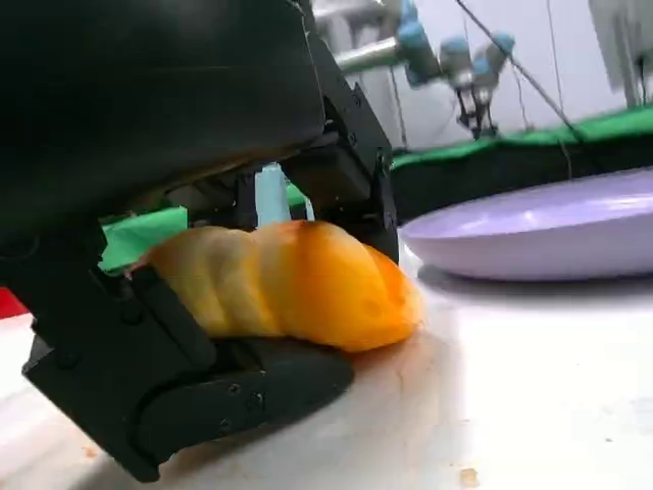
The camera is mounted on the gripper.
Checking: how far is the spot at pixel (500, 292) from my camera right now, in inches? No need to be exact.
That's 7 inches.
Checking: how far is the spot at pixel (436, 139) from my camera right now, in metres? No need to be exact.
1.55 metres.
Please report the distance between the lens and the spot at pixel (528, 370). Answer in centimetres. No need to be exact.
Its depth is about 10 centimetres.
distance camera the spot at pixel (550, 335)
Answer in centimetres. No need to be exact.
Close to 12 centimetres.
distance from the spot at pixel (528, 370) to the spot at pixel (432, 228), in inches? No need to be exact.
Estimated: 7 inches.
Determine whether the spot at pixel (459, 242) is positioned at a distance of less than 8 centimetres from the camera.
no
